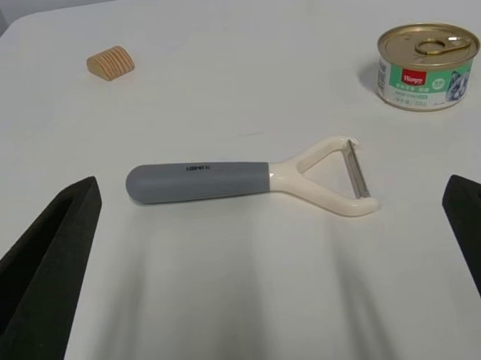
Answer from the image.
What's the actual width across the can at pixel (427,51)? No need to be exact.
6 cm

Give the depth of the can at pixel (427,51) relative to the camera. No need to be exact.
31 cm

